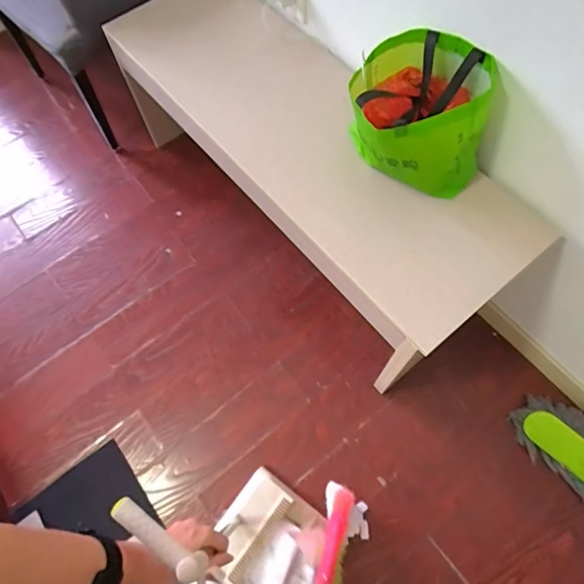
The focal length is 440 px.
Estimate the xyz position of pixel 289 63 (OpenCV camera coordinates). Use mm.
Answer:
(-8, -698, 1353)

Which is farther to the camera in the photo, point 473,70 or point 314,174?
point 314,174

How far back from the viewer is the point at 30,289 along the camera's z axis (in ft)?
4.906

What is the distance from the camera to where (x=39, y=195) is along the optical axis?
1622 millimetres

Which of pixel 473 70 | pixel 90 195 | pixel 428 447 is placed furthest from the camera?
pixel 90 195

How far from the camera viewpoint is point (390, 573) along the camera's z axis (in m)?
1.138

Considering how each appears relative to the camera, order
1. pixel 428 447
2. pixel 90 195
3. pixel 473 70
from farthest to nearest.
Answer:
1. pixel 90 195
2. pixel 428 447
3. pixel 473 70

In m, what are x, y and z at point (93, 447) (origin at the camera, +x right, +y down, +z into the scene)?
(-0.570, 0.448, 1.273)

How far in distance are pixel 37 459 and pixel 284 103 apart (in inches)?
53.26

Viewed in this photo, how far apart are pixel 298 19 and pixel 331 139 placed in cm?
41.7

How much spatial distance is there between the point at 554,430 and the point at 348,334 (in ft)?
2.039

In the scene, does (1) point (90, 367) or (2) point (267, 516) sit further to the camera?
(1) point (90, 367)

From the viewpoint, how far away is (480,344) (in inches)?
52.31

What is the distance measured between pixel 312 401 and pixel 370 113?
30.96 inches

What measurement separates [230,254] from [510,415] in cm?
97.0

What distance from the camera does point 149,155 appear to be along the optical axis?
66.60 inches

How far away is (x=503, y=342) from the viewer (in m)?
1.311

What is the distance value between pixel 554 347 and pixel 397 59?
85.7 cm

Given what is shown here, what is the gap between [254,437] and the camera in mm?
1263

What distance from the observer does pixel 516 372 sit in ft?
4.179

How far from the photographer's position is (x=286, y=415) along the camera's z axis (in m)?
1.281

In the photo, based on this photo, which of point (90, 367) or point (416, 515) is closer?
point (416, 515)

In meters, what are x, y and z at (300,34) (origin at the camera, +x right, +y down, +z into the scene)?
(0.025, -0.714, 1.227)
